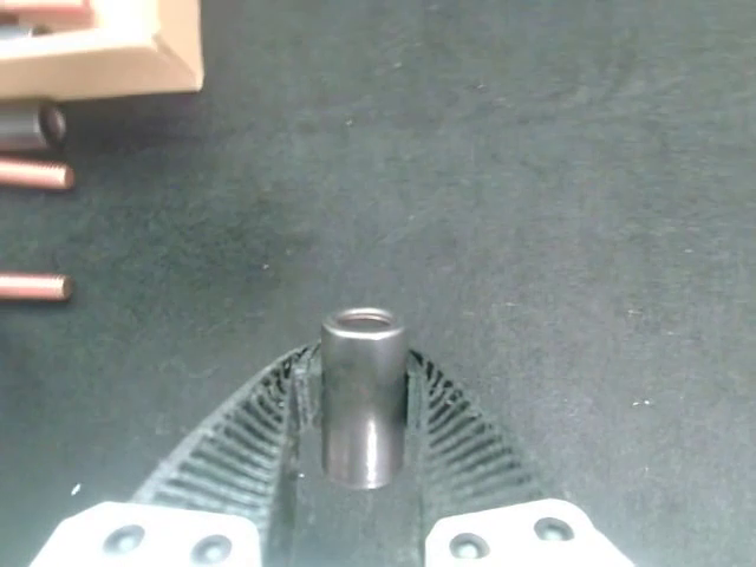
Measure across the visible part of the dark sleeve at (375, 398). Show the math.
Physical size ~ 1.9 cm
Endpoints: (321, 398), (406, 398)
Apparent size = 406 - 321 = 85 px
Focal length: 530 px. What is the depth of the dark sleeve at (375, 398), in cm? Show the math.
Depth = focal length * physical size / apparent size = 530 * 1.9 / 85 = 11.8 cm
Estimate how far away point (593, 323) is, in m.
0.201
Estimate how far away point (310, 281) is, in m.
0.204
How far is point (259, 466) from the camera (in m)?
0.091
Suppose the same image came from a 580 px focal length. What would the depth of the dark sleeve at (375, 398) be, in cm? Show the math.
Depth = focal length * physical size / apparent size = 580 * 1.9 / 85 = 13.0 cm
